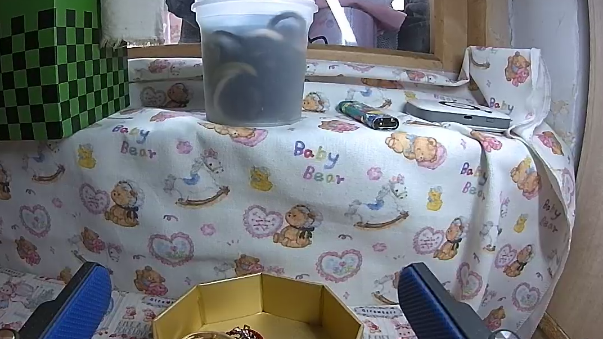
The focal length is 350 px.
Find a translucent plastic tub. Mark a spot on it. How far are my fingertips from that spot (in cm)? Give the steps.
Where the fingertips would meet: pixel (258, 260), depth ≈ 12.9 cm
Translucent plastic tub: pixel (253, 25), depth ≈ 22.3 cm
Forward = object depth − fingertip depth = 22.3 − 12.9 = 9.4 cm
Right of the fingertips ≈ -0.2 cm
Down from the fingertips ≈ -13.2 cm
Straight-line distance = √(forward² + right² + down²) = √(9.4² + (-0.2)² + (-13.2)²) = 16.2 cm
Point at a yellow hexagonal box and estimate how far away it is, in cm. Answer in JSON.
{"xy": [297, 317], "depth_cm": 24.1}
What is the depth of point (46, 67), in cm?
19.8
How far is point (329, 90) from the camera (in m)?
0.324
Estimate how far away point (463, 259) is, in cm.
25.0
